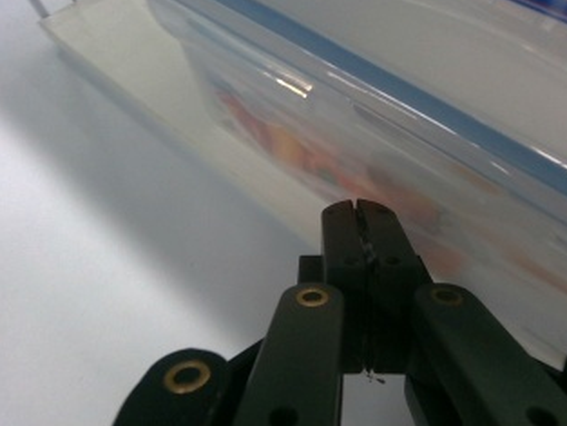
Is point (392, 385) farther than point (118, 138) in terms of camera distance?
No

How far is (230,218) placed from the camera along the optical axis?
0.522 feet

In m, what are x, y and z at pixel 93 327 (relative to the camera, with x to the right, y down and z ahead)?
(-0.066, 0.040, 0.144)

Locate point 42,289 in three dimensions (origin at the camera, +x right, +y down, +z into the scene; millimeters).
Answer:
(-87, 28, 152)

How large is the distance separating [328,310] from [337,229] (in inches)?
1.02

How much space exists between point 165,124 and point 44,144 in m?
0.05

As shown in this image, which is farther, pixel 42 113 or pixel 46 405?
pixel 42 113

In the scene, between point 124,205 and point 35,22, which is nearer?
point 124,205

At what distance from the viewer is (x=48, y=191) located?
0.561ft

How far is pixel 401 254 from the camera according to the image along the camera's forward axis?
0.08 m

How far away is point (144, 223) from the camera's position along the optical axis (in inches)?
6.34

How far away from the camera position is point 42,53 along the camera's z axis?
20.9 centimetres

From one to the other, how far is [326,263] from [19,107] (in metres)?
0.18

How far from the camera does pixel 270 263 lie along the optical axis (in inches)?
5.87

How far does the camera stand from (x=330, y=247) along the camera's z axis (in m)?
0.08

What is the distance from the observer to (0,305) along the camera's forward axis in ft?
0.49
